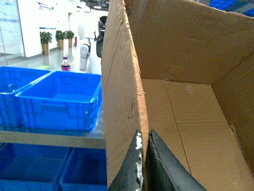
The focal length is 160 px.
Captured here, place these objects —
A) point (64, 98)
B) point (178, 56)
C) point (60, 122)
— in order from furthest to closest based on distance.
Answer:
point (64, 98), point (60, 122), point (178, 56)

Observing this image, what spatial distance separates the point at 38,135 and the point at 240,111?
0.727 meters

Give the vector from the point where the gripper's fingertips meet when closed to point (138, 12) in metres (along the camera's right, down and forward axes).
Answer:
(0.002, -0.152, 0.139)

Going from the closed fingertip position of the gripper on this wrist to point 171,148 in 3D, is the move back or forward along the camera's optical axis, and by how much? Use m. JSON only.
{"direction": "forward", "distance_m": 0.207}

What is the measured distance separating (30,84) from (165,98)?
686 millimetres

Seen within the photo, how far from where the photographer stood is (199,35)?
0.286 metres

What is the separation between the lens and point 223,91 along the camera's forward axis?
1.326 ft

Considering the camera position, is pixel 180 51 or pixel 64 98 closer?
pixel 180 51

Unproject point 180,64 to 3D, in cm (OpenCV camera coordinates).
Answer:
(10.7, -7.6, 35.1)

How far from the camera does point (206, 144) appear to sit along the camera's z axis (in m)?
0.335

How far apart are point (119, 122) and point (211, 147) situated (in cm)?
27.4

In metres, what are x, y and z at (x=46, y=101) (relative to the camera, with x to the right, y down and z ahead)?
(-0.338, 0.009, 0.634)

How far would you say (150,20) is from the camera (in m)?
0.254

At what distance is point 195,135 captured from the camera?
1.116 feet

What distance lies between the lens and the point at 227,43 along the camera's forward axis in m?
0.309

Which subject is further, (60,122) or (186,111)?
(60,122)

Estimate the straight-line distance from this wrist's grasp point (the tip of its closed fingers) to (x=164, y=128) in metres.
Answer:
0.236

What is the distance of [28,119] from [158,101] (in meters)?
0.589

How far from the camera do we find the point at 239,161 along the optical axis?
0.336m

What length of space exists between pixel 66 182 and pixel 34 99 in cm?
56.0

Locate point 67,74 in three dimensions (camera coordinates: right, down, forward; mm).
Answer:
(-403, -155, 1019)

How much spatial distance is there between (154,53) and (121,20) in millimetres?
161

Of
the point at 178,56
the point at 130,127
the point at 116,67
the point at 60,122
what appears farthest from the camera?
the point at 60,122

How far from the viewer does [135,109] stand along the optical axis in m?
0.102

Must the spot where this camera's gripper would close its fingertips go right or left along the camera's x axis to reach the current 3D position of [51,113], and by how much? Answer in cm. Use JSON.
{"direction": "left", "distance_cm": 33.9}

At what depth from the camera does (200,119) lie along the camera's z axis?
0.368 meters

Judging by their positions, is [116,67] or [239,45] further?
[239,45]
